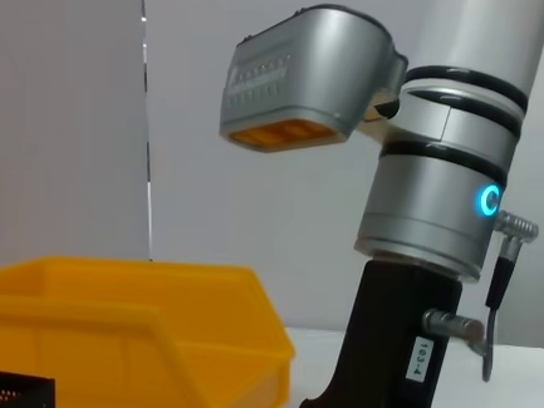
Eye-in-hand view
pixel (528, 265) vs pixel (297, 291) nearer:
Pixel (297, 291)
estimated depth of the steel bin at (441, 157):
Steel bin not found
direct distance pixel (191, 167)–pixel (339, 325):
24.2 centimetres
